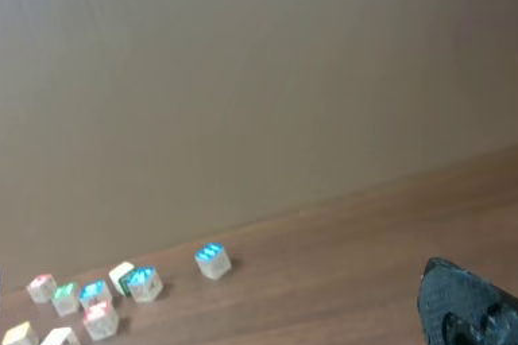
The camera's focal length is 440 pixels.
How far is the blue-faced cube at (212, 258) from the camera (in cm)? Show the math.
Physical size ≈ 4.1 cm
Opposite edges: (205, 245), (221, 275)
Apparent size = √((221 − 205)² + (275 − 245)²) = 34 px
Distance = focal length × physical size / apparent size = 440 × 4.1 / 34 = 53.1 cm
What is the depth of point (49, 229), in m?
0.711
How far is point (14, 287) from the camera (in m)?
0.750
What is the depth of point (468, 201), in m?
0.498
